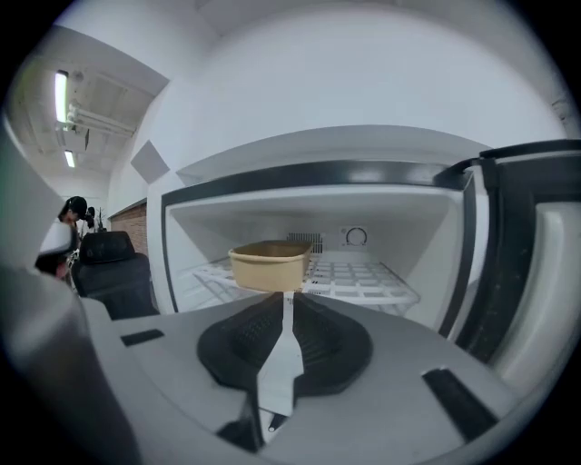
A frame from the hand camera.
Q: Work out which of the spot at [318, 139] and the spot at [290, 222] is closer to the camera.
A: The spot at [290, 222]
Q: Of the spot at [417, 195] and the spot at [198, 137], which has the smaller depth?
A: The spot at [417, 195]
Q: Depth to the spot at [224, 236], please. Measure in cm. Round it.
A: 30 cm
